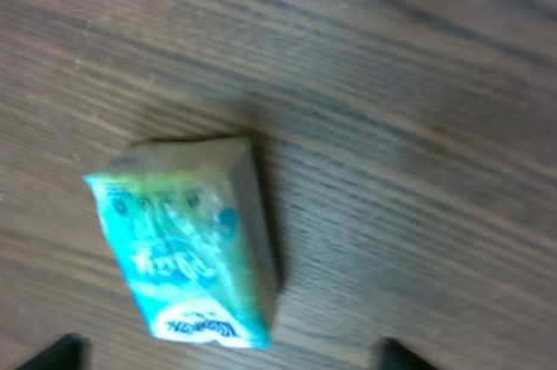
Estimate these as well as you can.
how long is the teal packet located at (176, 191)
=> 7.4 centimeters.
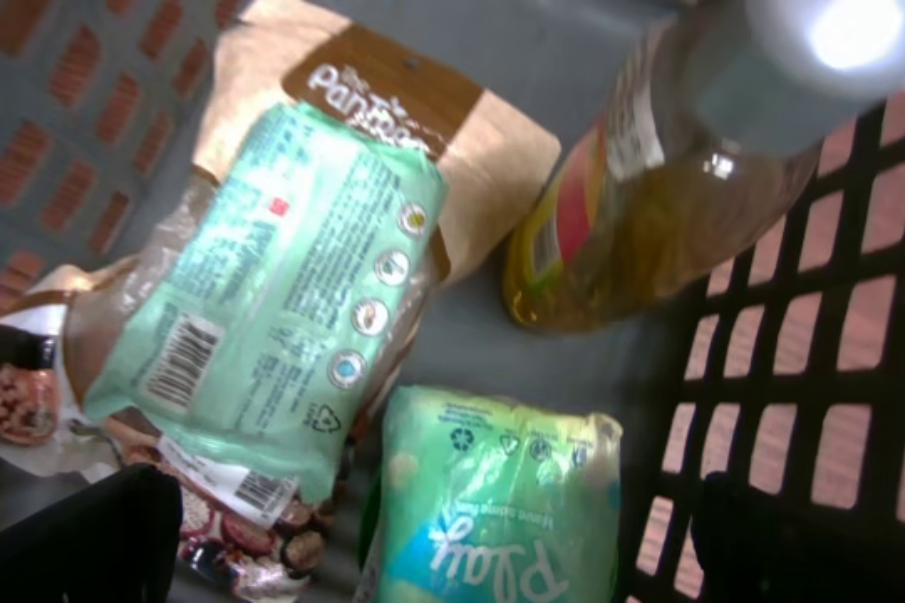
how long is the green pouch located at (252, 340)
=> 12.0 centimeters.
